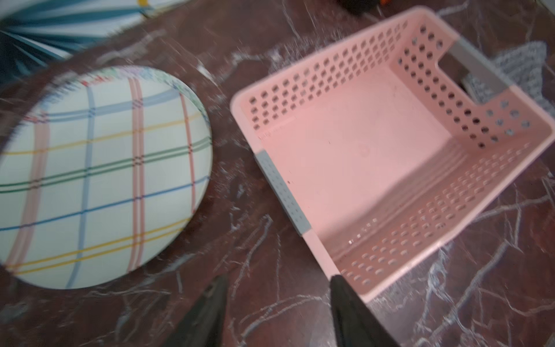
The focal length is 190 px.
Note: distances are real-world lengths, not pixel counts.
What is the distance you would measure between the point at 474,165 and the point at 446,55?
21.7 centimetres

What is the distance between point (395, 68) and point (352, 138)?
0.475ft

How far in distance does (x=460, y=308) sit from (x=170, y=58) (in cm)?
51.5

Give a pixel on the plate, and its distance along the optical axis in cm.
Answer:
[105, 180], 24.3 cm

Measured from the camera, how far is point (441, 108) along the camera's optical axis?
0.289 m

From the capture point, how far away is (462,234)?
25.1cm

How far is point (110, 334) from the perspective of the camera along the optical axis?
0.666 feet

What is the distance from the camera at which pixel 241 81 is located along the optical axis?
0.313m

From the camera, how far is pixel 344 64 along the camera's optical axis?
0.846ft

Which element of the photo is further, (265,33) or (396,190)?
(265,33)

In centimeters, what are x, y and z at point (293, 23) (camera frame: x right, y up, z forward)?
(3.1, 25.9, 36.0)

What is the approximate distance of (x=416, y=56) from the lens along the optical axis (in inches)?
11.38

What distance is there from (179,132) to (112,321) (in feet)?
0.702

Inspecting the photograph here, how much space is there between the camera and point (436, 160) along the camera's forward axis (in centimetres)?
28.0

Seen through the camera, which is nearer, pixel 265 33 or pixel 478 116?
pixel 478 116

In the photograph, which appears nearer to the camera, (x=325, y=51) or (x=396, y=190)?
(x=325, y=51)

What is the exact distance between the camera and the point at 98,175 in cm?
24.5

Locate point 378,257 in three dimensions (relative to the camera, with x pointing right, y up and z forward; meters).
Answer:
(0.100, -0.078, 0.191)
